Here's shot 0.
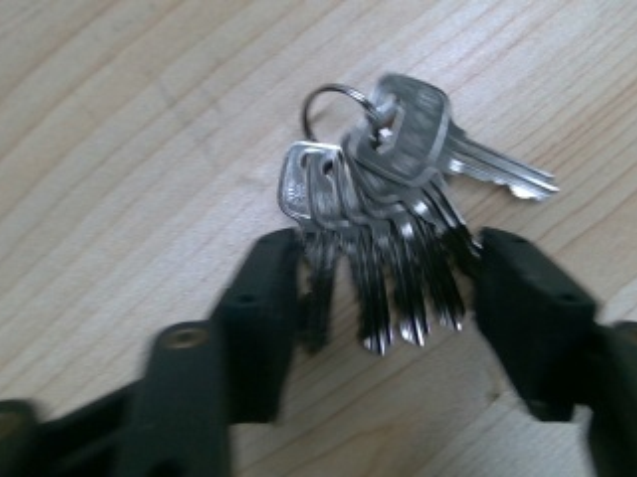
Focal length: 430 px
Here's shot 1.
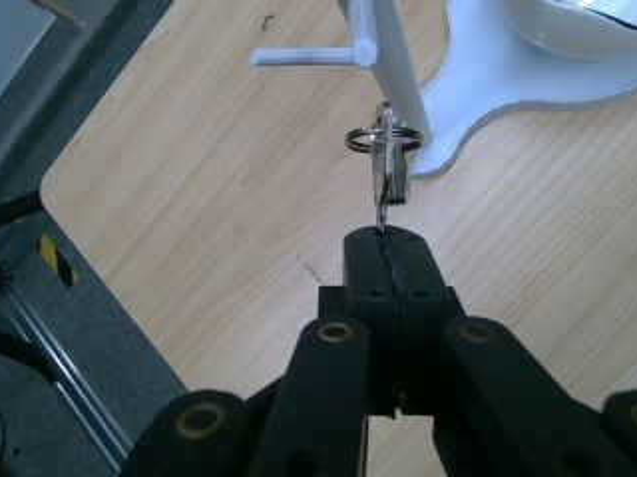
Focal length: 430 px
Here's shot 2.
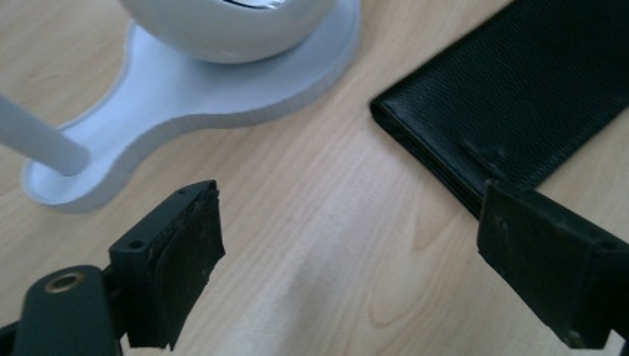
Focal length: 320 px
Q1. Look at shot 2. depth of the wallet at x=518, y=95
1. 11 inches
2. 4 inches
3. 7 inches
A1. 3. 7 inches

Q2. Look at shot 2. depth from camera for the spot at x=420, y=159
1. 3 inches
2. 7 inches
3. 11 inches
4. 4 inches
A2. 2. 7 inches

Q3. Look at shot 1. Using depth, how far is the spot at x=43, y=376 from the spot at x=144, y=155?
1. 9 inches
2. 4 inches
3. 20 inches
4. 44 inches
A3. 4. 44 inches

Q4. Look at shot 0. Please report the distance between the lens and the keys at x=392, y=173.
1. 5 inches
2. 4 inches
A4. 2. 4 inches

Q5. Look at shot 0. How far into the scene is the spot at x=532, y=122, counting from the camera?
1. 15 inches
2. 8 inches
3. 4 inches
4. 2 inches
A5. 3. 4 inches

